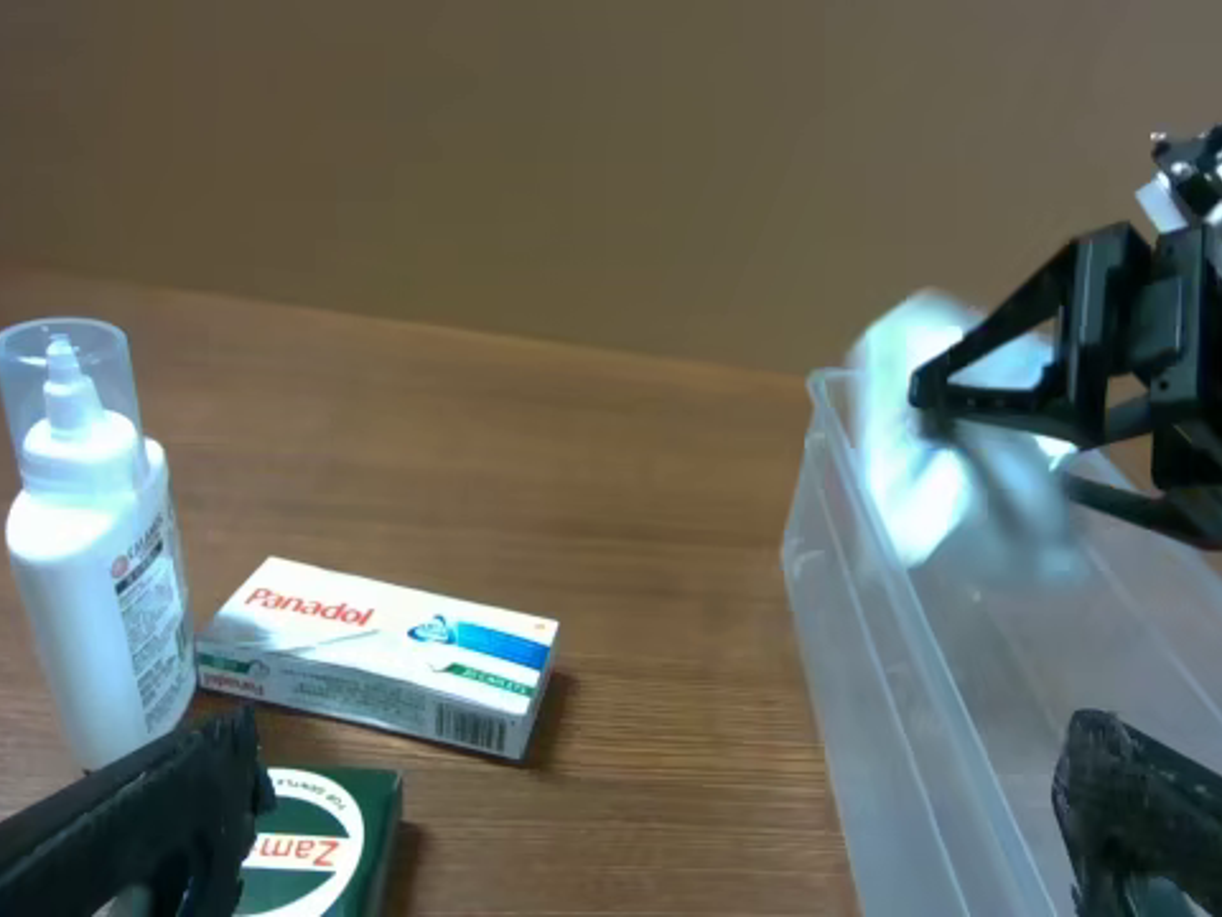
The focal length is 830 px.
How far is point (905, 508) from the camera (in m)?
0.315
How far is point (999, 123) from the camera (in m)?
0.555
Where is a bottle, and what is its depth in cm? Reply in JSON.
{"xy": [92, 538], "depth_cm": 22.1}
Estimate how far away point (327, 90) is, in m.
0.514
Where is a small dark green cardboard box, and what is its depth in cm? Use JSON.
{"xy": [319, 857], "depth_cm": 22.3}
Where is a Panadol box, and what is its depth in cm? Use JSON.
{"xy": [365, 650], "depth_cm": 28.8}
